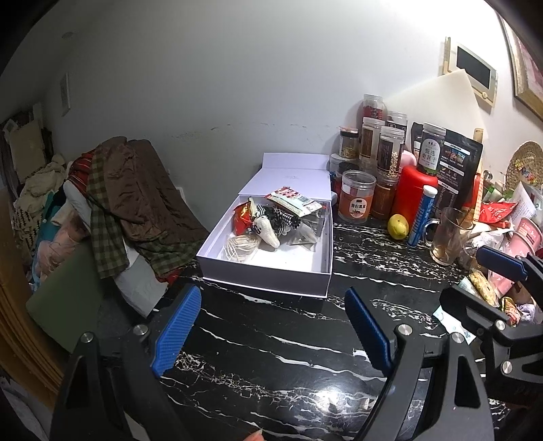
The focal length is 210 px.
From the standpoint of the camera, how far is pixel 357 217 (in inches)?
18.84

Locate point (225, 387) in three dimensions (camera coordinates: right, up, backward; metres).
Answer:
(-0.059, -0.206, -0.210)

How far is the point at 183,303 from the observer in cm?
9.3

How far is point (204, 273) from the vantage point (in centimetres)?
36.2

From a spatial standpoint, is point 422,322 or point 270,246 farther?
point 270,246

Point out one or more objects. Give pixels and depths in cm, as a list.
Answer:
- white box [272,285]: 33.6 cm
- black marble counter [272,356]: 24.8 cm

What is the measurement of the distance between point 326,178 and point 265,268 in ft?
1.226

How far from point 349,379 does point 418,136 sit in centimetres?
59.9

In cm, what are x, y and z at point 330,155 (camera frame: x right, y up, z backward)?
(19.7, 24.5, -64.2)

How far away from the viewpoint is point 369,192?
441 mm

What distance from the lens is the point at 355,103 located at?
51.4 centimetres

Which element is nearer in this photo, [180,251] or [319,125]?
[319,125]

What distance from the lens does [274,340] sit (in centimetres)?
26.9

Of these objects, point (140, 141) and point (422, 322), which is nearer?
point (422, 322)

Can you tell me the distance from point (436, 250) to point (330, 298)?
0.938 ft

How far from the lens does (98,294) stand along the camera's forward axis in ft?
2.342

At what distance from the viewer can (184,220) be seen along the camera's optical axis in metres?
0.903

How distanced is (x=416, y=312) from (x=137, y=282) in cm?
84.7
